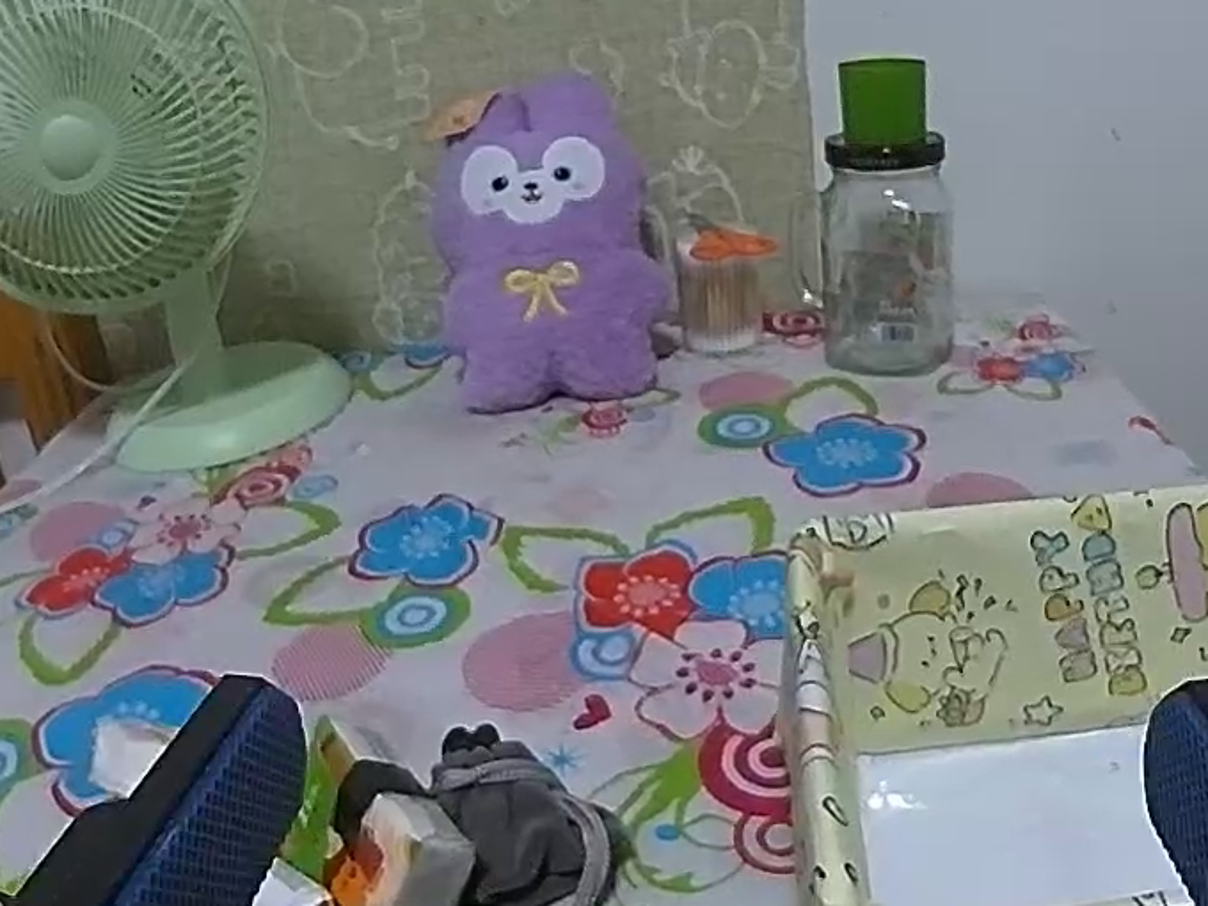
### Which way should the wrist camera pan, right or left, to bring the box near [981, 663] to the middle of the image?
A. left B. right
B. right

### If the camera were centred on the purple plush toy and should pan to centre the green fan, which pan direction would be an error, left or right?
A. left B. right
B. right

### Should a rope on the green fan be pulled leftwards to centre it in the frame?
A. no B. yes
A. no

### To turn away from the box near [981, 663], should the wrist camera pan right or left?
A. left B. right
A. left

